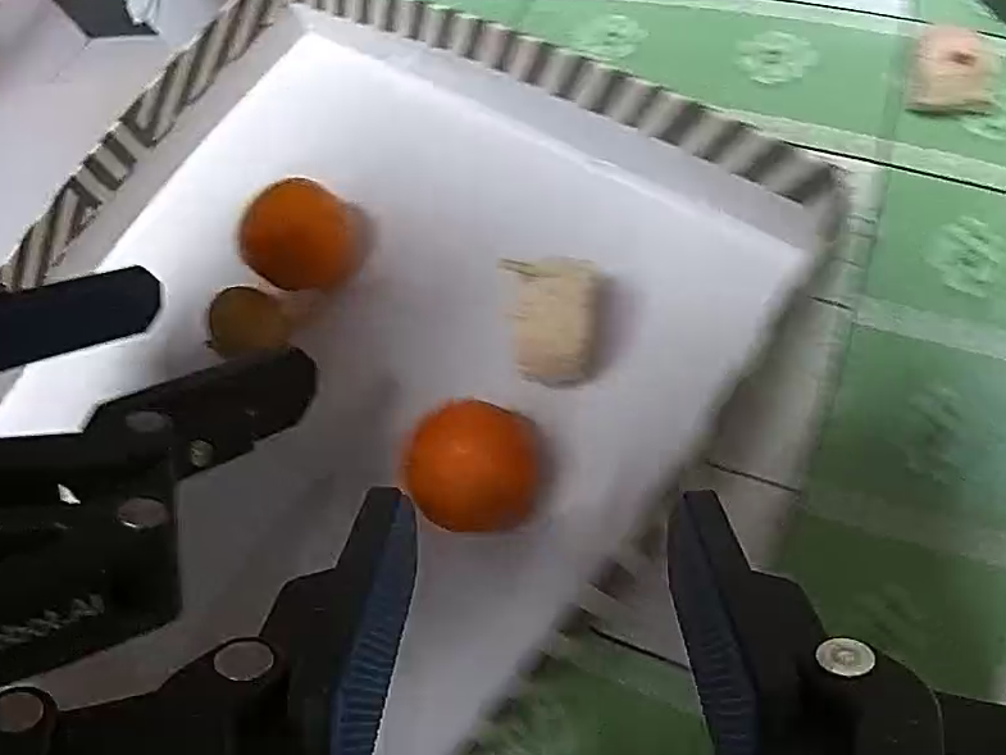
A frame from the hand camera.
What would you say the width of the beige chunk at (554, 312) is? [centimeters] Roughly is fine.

about 2 cm

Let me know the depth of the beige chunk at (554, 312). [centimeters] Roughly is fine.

about 18 cm

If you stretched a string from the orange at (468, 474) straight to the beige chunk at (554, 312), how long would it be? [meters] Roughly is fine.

about 0.04 m

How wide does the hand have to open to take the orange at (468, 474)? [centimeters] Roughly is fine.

about 3 cm

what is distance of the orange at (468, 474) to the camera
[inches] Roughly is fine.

about 7 in

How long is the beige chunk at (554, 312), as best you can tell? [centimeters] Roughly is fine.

about 3 cm

